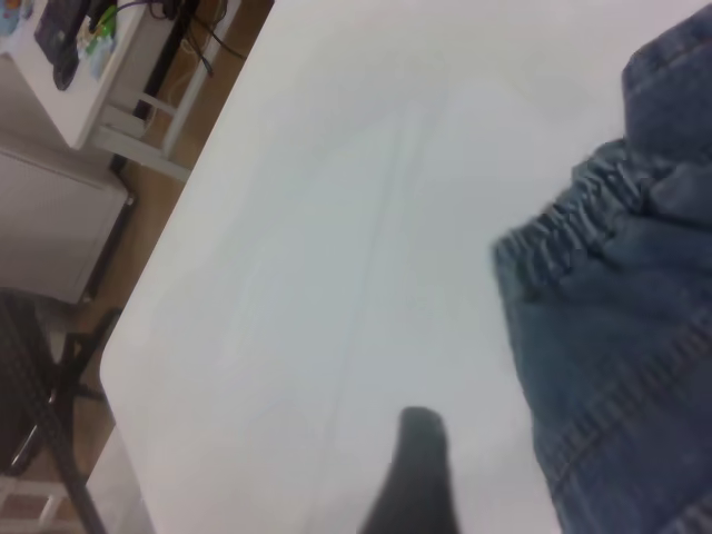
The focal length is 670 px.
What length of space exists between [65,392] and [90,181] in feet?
3.370

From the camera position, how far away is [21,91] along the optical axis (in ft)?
10.061

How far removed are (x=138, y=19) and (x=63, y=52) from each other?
0.348 meters

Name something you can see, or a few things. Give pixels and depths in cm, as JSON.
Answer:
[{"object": "waistband", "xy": [579, 228], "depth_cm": 33.0}]

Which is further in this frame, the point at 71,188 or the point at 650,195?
the point at 71,188

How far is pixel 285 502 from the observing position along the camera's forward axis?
1.490 ft

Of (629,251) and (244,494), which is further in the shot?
(244,494)

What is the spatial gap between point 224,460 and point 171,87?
3.019 m

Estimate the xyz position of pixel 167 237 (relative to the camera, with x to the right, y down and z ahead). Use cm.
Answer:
(-19.0, -3.8, 70.7)

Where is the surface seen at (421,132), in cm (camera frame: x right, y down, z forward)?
(4.7, -9.3, 44.7)

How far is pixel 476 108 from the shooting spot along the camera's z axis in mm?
414

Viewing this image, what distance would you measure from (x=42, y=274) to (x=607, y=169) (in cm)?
328.5

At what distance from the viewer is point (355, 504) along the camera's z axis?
15.92 inches

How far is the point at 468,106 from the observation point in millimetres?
420

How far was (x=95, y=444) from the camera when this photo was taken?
275.1 centimetres

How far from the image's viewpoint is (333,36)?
22.17 inches

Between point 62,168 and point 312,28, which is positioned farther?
point 62,168

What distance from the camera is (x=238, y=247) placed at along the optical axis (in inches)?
23.28
